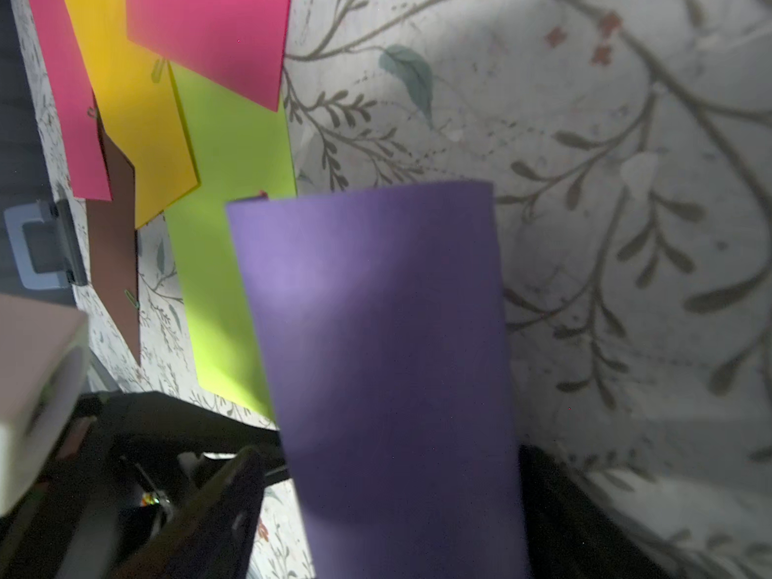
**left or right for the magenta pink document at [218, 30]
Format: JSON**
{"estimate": "left"}

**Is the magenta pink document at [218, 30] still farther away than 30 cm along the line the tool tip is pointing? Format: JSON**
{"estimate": false}

